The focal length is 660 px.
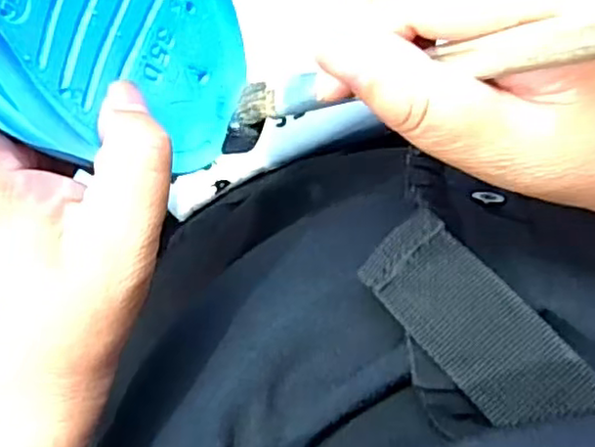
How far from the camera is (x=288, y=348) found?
0.811 ft

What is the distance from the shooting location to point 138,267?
203mm

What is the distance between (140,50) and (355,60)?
86 millimetres

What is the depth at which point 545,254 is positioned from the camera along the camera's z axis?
0.787 feet

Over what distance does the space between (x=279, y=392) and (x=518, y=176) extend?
11.8 cm

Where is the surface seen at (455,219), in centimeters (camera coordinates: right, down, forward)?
(5.6, -0.3, 24.5)

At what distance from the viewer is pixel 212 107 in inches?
9.84

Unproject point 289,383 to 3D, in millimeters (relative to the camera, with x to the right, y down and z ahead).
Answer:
(-4, 56, 246)

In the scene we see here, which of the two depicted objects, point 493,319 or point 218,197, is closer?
point 493,319

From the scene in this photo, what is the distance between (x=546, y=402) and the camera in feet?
0.68

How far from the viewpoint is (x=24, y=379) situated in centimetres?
20.8

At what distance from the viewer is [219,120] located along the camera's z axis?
25.3 centimetres

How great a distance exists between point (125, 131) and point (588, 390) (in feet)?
0.51

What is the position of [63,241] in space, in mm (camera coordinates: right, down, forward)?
(-70, 5, 195)

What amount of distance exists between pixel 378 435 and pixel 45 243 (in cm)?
12.5

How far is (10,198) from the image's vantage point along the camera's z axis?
0.18m

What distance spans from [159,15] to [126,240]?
80mm

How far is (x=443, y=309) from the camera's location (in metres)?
0.22

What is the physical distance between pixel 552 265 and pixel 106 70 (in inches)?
6.43
